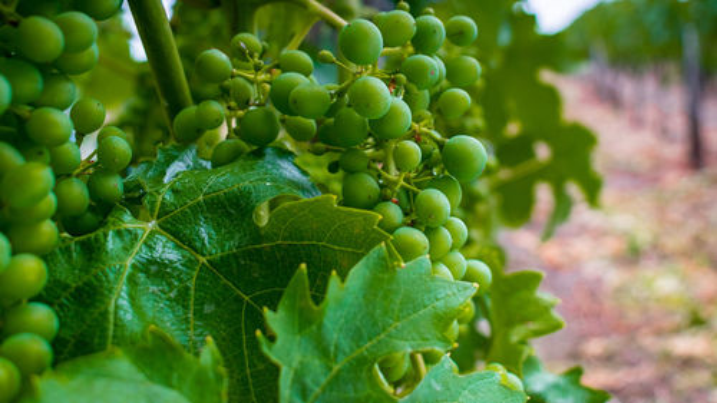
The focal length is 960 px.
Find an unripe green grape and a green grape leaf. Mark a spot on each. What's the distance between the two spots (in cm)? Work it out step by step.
Unripe green grape: at (33, 237), depth ≈ 20.9 cm
Green grape leaf: at (204, 258), depth ≈ 23.9 cm
Gap across the image ≈ 3.3 cm
Depth gap = 23.9 - 20.9 = 3.0 cm
Distance = √(gap across the image² + depth gap²) = √(3.3² + 3.0²) = 4.5 cm
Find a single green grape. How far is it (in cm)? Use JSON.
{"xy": [463, 158], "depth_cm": 24.5}
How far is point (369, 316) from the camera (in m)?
0.226
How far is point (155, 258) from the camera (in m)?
0.238
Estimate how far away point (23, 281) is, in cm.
20.2
